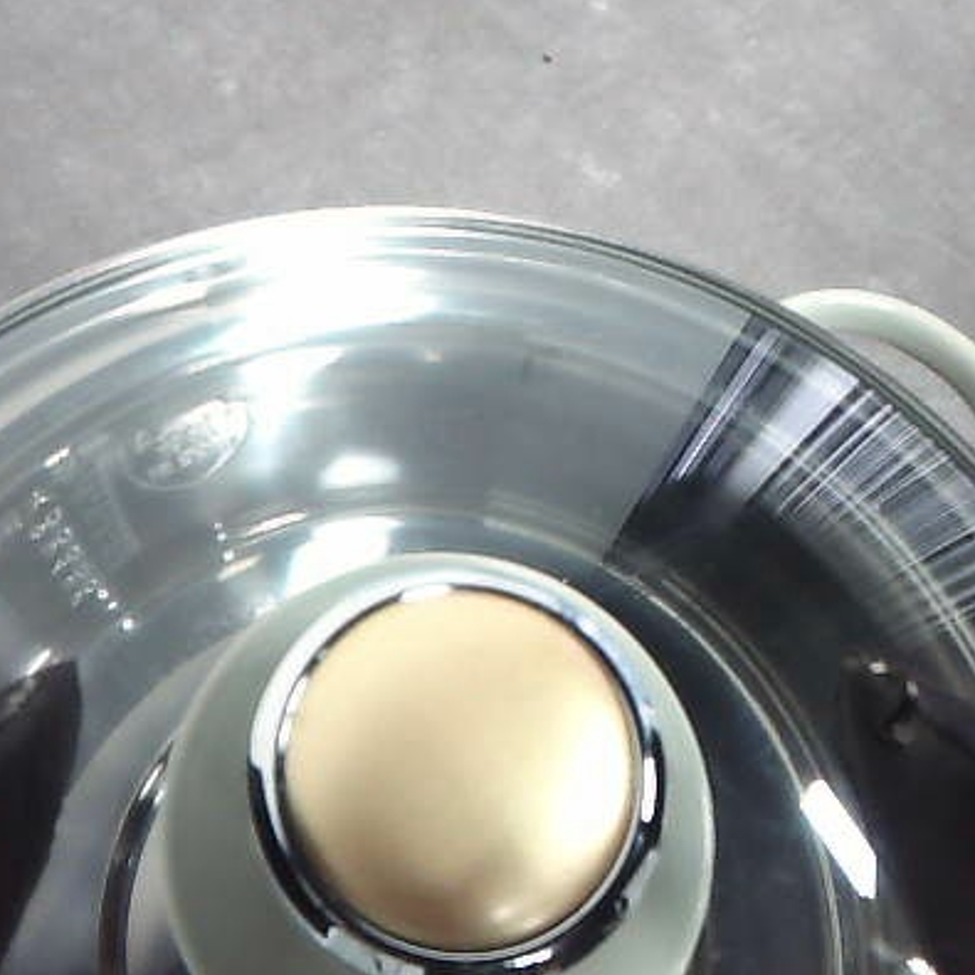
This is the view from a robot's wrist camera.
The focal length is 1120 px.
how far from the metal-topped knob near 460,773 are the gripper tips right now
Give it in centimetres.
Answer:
1.1 cm
